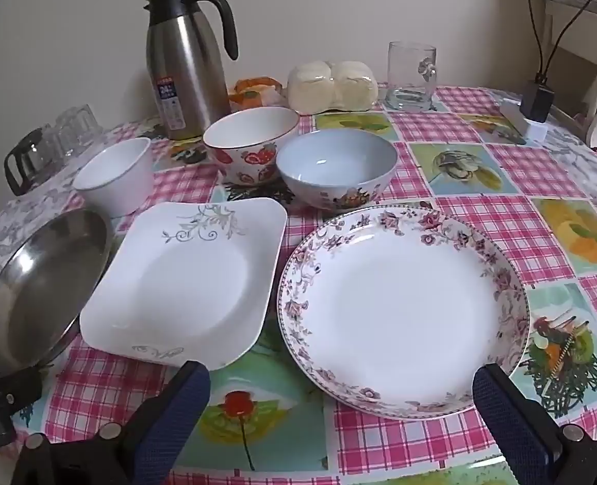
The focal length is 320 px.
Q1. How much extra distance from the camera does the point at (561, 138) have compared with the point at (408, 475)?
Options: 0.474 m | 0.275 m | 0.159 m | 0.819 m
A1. 0.275 m

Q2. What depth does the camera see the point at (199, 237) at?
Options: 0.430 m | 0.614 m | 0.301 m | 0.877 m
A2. 0.301 m

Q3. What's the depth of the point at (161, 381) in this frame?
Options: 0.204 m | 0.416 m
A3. 0.204 m

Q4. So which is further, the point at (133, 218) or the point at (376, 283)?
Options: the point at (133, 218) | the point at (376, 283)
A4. the point at (133, 218)

